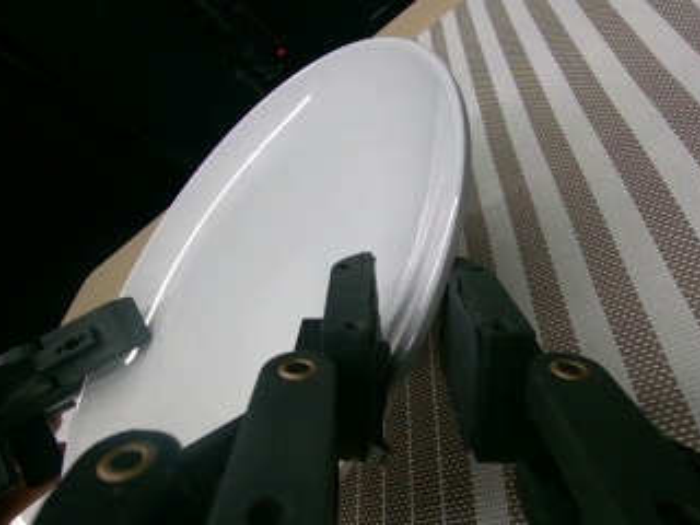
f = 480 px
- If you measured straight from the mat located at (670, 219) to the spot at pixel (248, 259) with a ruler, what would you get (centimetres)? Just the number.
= 17.3
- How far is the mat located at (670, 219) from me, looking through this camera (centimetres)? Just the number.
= 16.2
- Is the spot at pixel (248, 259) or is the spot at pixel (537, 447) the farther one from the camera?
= spot at pixel (248, 259)
